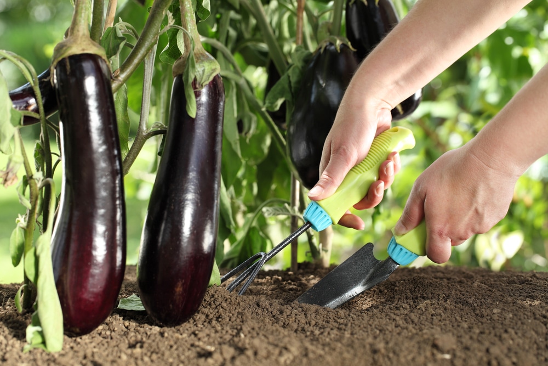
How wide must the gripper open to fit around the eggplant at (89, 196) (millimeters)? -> I'd estimate 51 millimeters.
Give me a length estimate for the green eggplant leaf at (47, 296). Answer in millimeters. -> About 90 millimeters.
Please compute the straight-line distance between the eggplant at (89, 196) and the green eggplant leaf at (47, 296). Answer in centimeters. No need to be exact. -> roughly 8 centimeters
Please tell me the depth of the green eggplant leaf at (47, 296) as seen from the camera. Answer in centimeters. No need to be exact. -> Somewhere near 60 centimeters.
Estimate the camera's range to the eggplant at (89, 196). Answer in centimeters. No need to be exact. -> Roughly 63 centimeters from the viewpoint.
